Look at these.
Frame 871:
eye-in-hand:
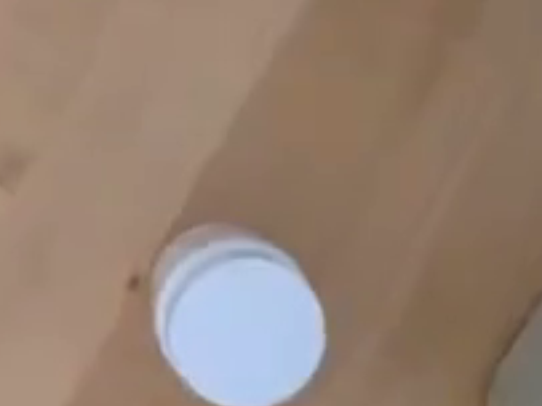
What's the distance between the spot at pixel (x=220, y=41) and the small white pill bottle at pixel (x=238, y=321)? approx 10.0 cm
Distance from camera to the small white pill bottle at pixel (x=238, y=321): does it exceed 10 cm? Yes
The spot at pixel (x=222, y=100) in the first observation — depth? Maybe 26.0 cm.
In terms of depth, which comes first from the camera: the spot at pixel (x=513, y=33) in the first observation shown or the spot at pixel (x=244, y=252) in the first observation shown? The spot at pixel (x=244, y=252) in the first observation shown is closer to the camera.
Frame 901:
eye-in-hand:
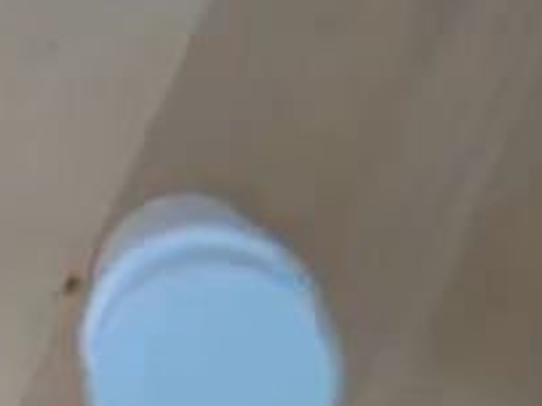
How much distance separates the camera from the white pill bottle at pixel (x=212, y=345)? That's 11.9 cm.
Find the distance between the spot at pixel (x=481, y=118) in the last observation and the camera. Close to 19.5 cm.
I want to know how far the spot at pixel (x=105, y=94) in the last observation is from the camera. I'd estimate 18.3 cm.
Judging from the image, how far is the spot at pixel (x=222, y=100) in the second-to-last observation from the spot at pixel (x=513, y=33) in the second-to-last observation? Best guess: 8.8 cm.
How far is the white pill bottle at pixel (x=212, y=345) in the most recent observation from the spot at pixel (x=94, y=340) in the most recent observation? Straight line: 1.6 cm.
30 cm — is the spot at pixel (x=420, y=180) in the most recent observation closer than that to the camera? Yes
